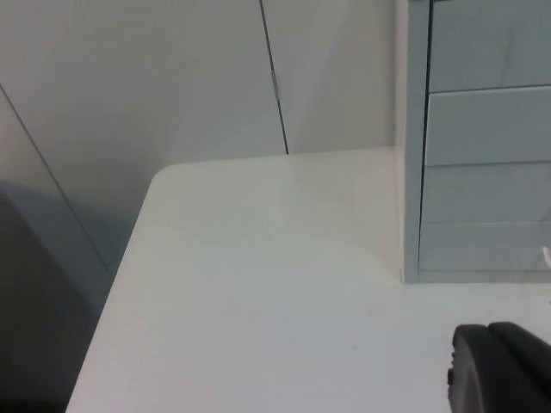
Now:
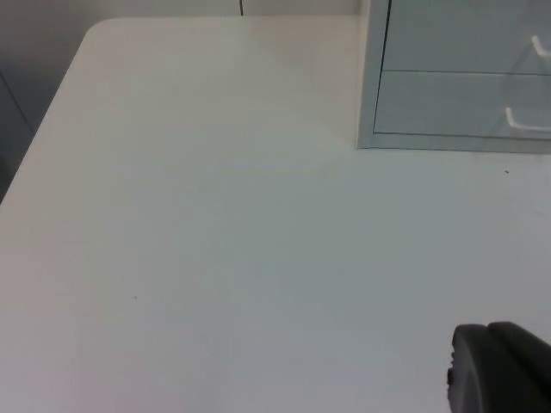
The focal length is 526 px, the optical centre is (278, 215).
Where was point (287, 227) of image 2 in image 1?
[346, 371]
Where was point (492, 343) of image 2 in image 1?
on the gripper
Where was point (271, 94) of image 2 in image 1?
[320, 231]
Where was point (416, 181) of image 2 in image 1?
[464, 317]
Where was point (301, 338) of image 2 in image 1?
out of view
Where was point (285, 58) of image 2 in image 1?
[329, 194]
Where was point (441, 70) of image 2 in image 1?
[476, 220]
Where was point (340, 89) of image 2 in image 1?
[383, 222]
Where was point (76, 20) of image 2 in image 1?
[142, 168]
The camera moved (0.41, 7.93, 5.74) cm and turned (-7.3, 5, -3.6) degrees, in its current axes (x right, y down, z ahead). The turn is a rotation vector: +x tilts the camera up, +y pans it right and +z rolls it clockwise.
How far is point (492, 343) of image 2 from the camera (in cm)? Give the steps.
Match in image 1: it moves with the camera, so can't triangulate
Depth by eye: about 10.5 cm
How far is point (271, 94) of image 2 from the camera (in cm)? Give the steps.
Match in image 1: (320, 231)
Lens distortion: small
Without the rotation = (320, 231) rotated by (7.3, -5, 3.6) degrees = (275, 165)
Disparity in y = 165 - 94 = 71 px
Pixels from centre = 165 - 215 = -50 px
Depth = (focal length * move down - pixels from centre * move ahead) / disparity = (526 * 7.93 - (-50) * 5.74) / 71 = (4171.18 - (-287)) / 71 = 4458.18 / 71 = 62.8 cm
